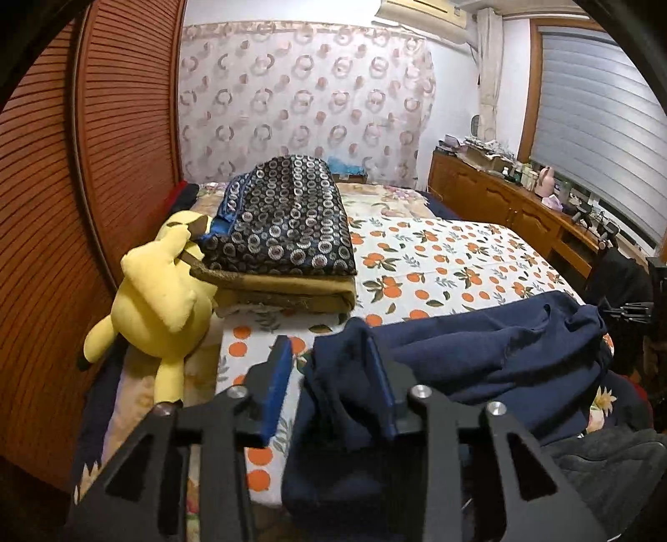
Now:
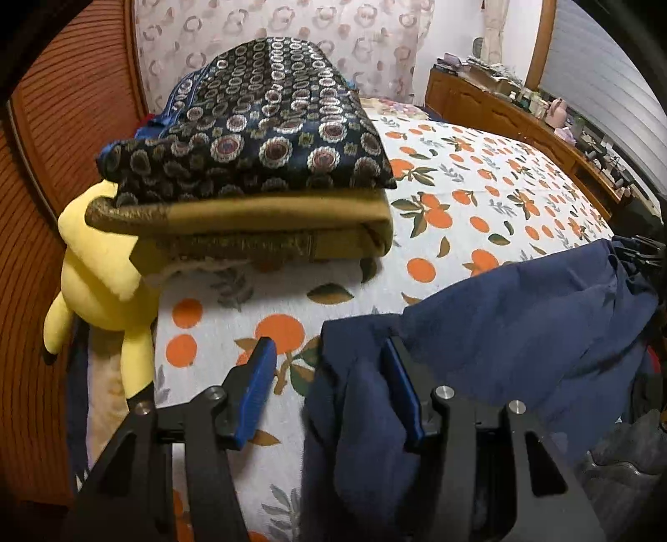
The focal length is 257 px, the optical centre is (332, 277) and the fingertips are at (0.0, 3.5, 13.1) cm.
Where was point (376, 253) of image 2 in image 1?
[347, 310]
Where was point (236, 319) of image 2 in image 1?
[270, 337]
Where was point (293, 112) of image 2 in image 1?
[306, 228]
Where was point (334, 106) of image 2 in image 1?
[329, 227]
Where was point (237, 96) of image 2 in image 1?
[273, 207]
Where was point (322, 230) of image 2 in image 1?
[318, 296]
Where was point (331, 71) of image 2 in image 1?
[332, 192]
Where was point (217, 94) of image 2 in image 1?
[259, 201]
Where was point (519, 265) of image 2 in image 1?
[441, 317]
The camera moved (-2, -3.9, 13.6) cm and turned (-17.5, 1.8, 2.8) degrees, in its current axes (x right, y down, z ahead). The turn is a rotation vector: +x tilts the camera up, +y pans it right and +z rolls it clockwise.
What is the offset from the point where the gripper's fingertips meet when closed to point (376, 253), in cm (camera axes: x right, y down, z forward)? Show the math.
Same point in image 1: (347, 310)
Lens distortion: small
Corrected for the turn = (347, 310) rotated by (17.5, -1.8, -2.8) degrees = (339, 230)
Parallax in x = 339 - 376 = -37 px
Pixels from centre = 339 - 332 = 7 px
Depth = (focal length · move right - pixels from centre · move ahead) / parallax = (257 · (-2) - 7 · 13.6) / (-37) = (-514 - 95.2) / (-37) = -609.2 / (-37) = 16.5 cm
Right of the camera = (x - centre x) · depth / focal length = (376 - 332) · 16.5 / 257 = 2.8 cm
Down from the camera = (y - centre y) · depth / focal length = (253 - 277) · 16.5 / 257 = -1.5 cm
From the fingertips = (right, down, depth) - fingertips = (2.8, -1.5, 16.5) - (0.0, 3.5, 13.1) = (2.8, -5.0, 3.4) cm
Between the fingers? no
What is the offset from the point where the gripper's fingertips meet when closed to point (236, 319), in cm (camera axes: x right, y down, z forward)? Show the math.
Same point in image 1: (270, 337)
Lens distortion: small
Corrected for the turn = (270, 337) rotated by (17.5, -1.8, -2.8) degrees = (264, 261)
Parallax in y = 261 - 319 = -58 px
Pixels from centre = 261 - 277 = -16 px
Depth = (focal length · move down - pixels from centre · move ahead) / parallax = (257 · (-3.9) - (-16) · 13.6) / (-58) = (-1002.3 - (-217.6)) / (-58) = -784.7 / (-58) = 13.5 cm
Right of the camera ≈ -5.3 cm
Down from the camera ≈ 2.4 cm
From the fingertips = (right, down, depth) - fingertips = (-5.3, 2.4, 13.5) - (0.0, 3.5, 13.1) = (-5.3, -1.1, 0.4) cm
Between the fingers? no
